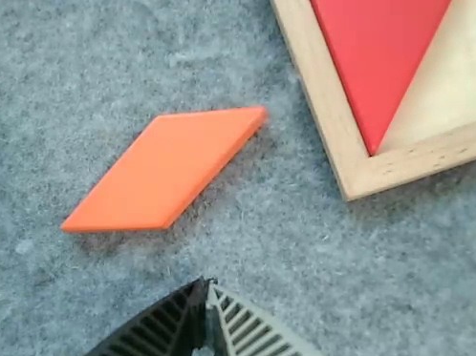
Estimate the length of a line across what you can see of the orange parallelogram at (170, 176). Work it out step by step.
True size ≈ 2.6 cm
Endpoints: (133, 142), (195, 198)
Size in the image = √((195 − 133)² + (198 − 142)²) = 84 px
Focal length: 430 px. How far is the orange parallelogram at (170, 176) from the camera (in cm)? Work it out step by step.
Depth = focal length × true size / size in the image = 430 × 2.6 / 84 = 13.3 cm
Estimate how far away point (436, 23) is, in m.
0.12
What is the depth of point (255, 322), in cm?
10.6
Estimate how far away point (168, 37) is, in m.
0.14
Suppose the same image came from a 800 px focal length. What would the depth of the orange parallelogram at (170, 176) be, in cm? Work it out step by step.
Depth = focal length × true size / size in the image = 800 × 2.6 / 84 = 24.8 cm
